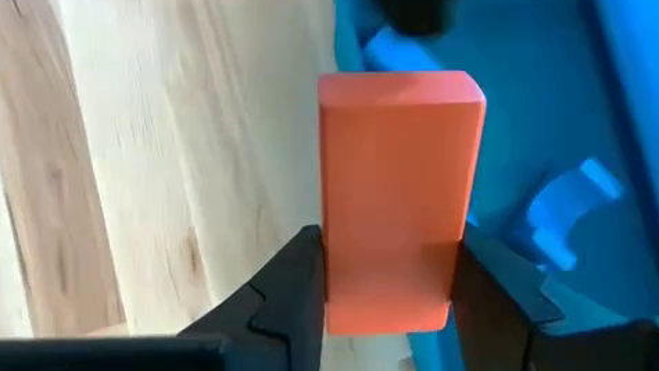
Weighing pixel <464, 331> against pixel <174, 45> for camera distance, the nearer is pixel <464, 331>.
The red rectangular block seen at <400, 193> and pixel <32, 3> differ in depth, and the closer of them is the red rectangular block seen at <400, 193>.
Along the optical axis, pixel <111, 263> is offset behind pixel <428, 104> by 0.17 metres.
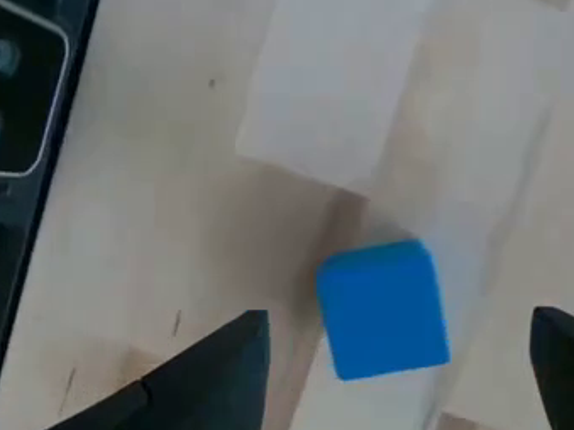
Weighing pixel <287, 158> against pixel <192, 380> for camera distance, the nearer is pixel <192, 380>.
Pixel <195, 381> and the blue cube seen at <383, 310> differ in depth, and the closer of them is pixel <195, 381>.
